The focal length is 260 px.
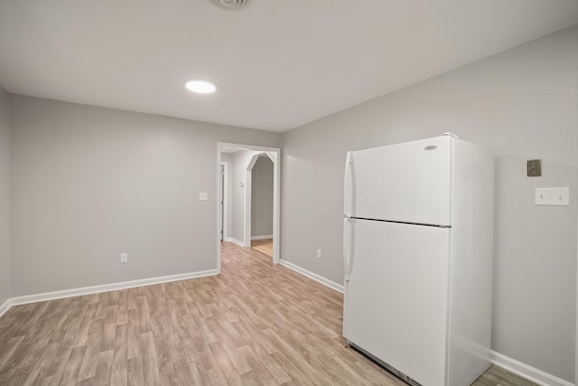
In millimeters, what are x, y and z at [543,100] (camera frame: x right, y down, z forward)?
(1786, -648, 1839)

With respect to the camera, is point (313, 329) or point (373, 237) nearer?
point (373, 237)

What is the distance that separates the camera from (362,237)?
215 cm

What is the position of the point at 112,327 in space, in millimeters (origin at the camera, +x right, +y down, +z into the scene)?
(-1722, 1308, 2511)

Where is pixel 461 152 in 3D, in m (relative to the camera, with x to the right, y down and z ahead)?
(1.12, -0.26, 1.70)

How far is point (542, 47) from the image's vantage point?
6.09 ft

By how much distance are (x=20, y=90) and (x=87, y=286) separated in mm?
2416

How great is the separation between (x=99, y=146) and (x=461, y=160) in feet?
13.2

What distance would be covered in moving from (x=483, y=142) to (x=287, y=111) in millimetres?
2297

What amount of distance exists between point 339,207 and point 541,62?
230 cm

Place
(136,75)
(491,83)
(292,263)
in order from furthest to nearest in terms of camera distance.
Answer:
(292,263) > (136,75) > (491,83)

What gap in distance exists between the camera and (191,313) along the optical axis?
2.81 m

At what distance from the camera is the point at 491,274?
6.62 ft

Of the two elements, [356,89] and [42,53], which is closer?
[42,53]

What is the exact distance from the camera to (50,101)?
316cm

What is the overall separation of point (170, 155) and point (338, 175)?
8.15ft

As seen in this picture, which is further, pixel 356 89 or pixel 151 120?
pixel 151 120

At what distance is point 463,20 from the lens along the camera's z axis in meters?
1.68

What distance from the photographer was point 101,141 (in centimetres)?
343

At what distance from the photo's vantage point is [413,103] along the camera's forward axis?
2666 millimetres

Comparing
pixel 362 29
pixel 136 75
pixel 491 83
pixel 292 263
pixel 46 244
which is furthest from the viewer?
pixel 292 263

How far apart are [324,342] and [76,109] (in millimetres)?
3967

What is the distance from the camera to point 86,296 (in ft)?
10.6
